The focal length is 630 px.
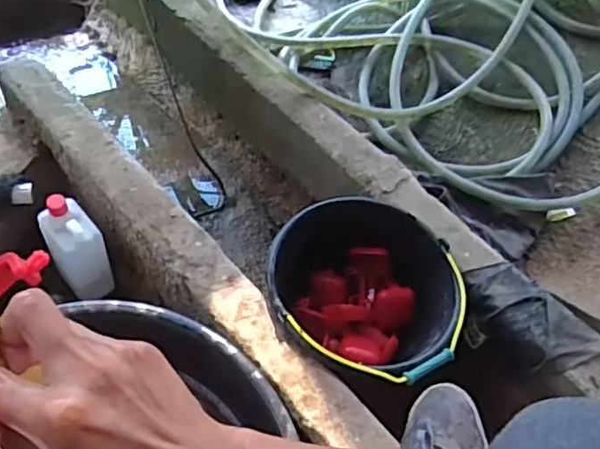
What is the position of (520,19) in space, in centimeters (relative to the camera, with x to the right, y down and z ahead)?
(44.4, -41.3, 131.1)

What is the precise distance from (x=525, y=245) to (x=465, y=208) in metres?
0.121

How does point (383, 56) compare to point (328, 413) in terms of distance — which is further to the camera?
point (383, 56)

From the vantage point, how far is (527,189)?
1143mm

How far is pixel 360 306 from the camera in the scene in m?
0.979

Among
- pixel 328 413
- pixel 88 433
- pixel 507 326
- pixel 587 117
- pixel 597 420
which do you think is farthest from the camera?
pixel 587 117

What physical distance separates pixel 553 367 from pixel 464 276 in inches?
6.81

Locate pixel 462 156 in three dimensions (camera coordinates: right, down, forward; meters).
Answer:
(0.320, -0.134, 1.265)

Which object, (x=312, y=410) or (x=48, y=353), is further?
(x=312, y=410)

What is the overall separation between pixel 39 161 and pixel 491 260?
0.772 metres

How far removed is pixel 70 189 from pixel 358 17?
2.532ft

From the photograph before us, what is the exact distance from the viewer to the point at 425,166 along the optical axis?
1.190 m

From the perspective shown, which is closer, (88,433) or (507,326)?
(88,433)

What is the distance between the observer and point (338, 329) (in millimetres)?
1006

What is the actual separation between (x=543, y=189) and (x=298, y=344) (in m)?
0.567

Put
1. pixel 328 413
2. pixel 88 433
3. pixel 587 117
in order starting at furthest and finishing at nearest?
pixel 587 117 → pixel 328 413 → pixel 88 433

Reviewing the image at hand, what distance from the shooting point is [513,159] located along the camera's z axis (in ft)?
4.019

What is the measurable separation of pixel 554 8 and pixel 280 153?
0.718m

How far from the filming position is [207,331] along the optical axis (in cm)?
85.0

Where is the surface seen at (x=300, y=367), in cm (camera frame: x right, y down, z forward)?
(0.0, 19.3, 83.3)

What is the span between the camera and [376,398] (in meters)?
0.817

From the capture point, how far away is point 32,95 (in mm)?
1035

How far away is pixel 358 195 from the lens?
101.9 centimetres
